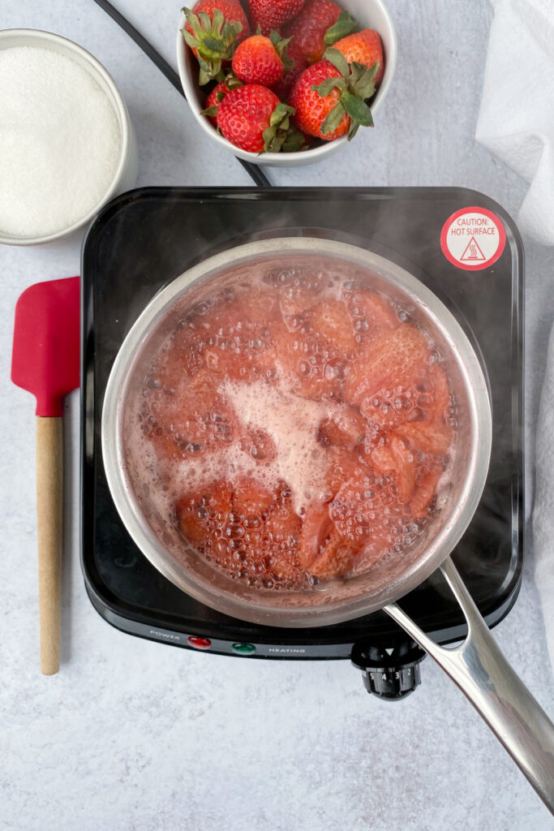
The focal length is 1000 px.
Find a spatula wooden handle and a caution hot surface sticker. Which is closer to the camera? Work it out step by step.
Spatula wooden handle: pixel (49, 537), depth ≈ 55.9 cm
Caution hot surface sticker: pixel (473, 238), depth ≈ 49.5 cm
Comparison: 49.5 < 55.9
Closer: caution hot surface sticker
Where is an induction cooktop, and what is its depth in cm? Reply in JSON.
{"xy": [371, 226], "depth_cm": 50.0}
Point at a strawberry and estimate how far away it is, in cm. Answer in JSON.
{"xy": [333, 97], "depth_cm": 48.8}
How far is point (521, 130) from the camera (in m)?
0.53
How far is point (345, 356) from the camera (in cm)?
47.9
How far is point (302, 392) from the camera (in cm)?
48.2
